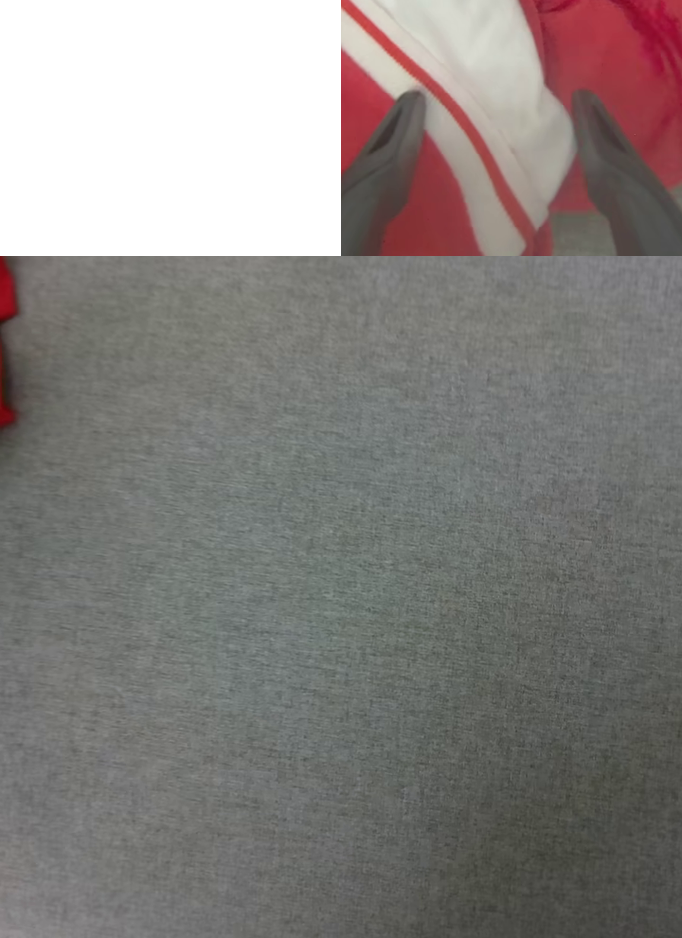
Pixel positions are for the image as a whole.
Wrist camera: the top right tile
<question>Let me know the depth of the surface at (639, 60). (Unit: mm)</question>
<answer>around 116 mm</answer>
<question>Of the surface at (601, 185) and the surface at (618, 98), which one is farther from the camera?</question>
<answer>the surface at (618, 98)</answer>
<question>From the camera's point of view, which is nearer: the surface at (622, 3) or the surface at (352, 199)?</question>
<answer>the surface at (352, 199)</answer>
<question>The surface at (628, 208) — depth (mm)?</question>
<answer>around 73 mm</answer>
